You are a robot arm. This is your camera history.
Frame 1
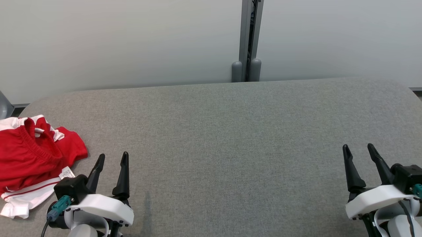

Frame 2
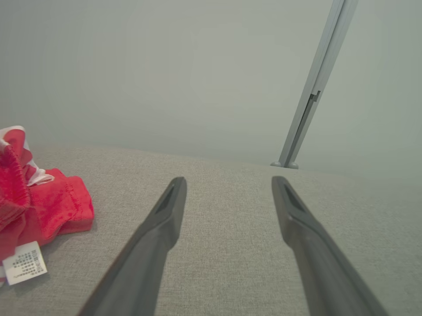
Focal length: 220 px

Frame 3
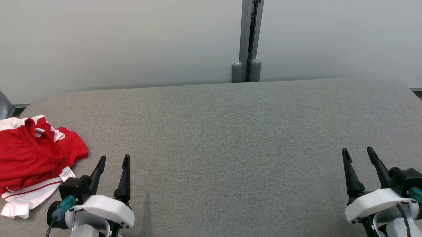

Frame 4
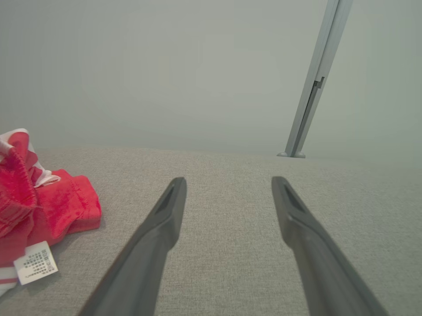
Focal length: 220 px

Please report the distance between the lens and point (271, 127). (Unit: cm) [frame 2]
roughly 70.5 cm
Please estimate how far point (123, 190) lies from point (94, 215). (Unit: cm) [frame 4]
roughly 7.4 cm
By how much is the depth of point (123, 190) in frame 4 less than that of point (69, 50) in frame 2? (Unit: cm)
29.8 cm
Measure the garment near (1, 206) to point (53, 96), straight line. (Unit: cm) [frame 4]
roughly 62.2 cm
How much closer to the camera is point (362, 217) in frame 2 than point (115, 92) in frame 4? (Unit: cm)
33.5 cm
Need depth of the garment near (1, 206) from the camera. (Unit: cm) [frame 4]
roughly 15.4 cm
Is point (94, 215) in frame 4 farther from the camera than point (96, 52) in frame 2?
no
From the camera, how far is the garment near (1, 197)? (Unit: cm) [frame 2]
roughly 15.5 cm
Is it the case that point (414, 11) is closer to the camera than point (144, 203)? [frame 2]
no
